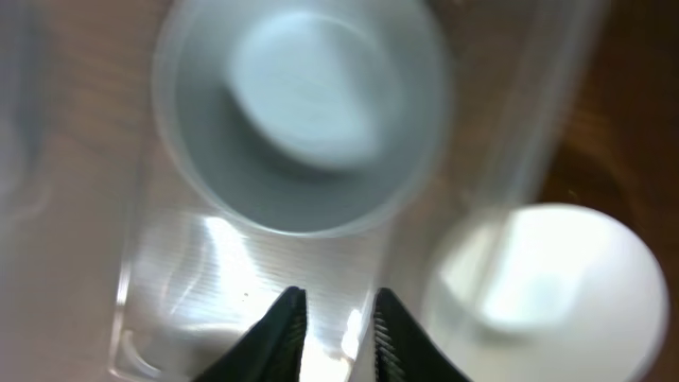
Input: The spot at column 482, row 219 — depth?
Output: 21.1 centimeters
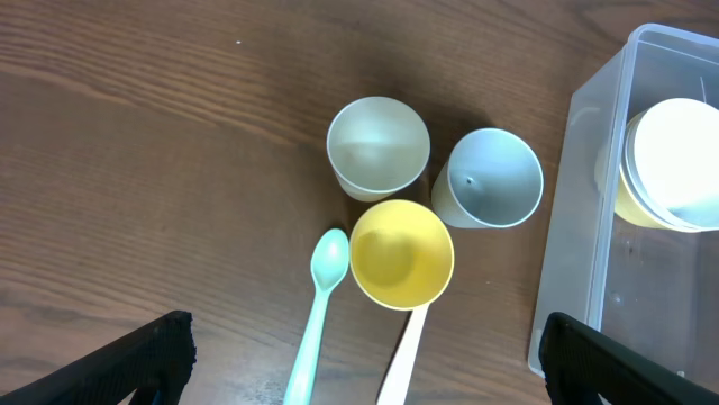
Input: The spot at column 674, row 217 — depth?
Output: 30.7 centimeters
